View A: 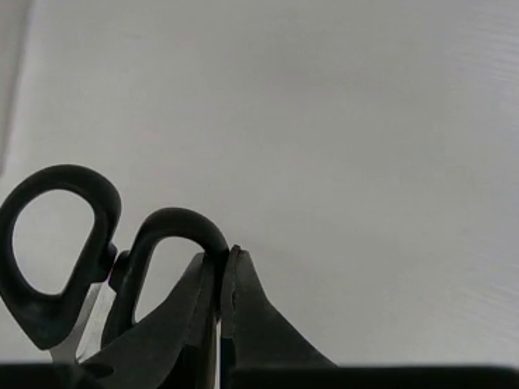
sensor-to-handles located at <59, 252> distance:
39.4 centimetres
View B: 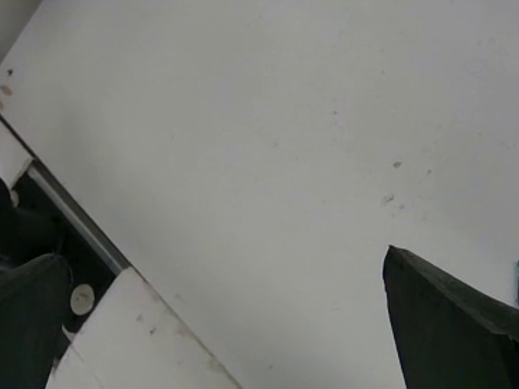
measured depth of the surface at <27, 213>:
52.3 centimetres
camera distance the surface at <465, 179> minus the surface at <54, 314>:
25.0 centimetres
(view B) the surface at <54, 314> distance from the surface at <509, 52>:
36.9 centimetres
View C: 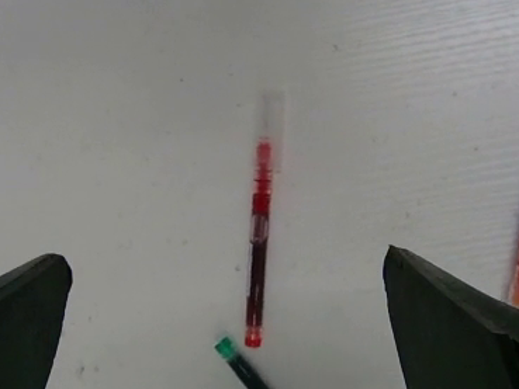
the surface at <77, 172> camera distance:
34.2 centimetres
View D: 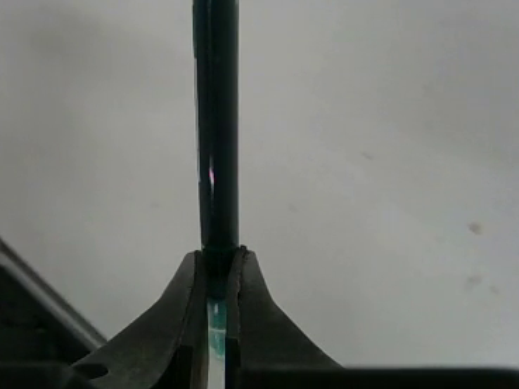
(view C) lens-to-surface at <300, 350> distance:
30.7 centimetres
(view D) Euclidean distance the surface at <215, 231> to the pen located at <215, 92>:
3.5 centimetres
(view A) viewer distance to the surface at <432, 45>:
30.3 centimetres
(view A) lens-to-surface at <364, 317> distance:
32.2 centimetres
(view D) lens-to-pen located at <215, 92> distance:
12.0 centimetres
